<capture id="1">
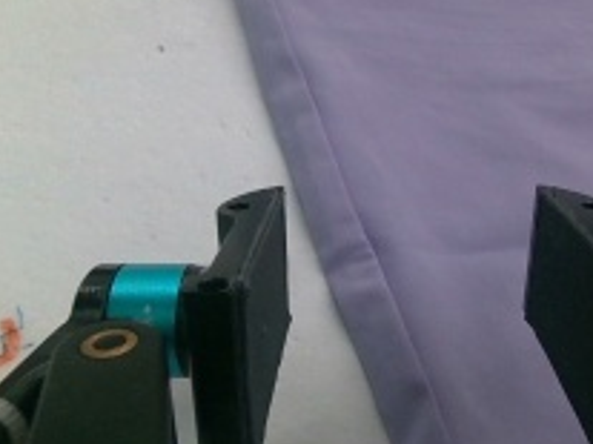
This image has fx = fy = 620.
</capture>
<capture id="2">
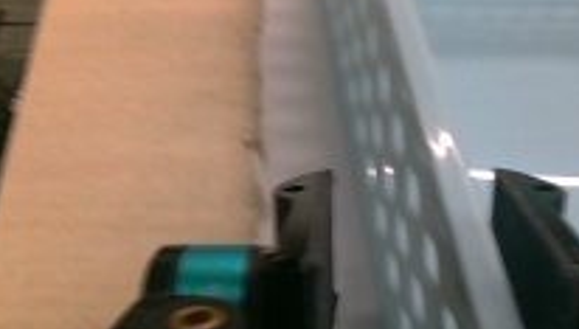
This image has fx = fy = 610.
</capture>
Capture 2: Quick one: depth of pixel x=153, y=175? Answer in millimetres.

211

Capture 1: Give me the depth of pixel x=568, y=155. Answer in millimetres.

166

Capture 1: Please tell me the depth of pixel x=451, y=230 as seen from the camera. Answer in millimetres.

146

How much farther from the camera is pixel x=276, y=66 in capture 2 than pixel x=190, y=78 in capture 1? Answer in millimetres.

52

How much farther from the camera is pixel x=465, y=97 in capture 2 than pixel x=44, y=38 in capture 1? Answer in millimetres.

46

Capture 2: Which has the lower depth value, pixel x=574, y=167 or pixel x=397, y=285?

pixel x=397, y=285

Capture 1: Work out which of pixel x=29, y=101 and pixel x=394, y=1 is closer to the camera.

pixel x=29, y=101

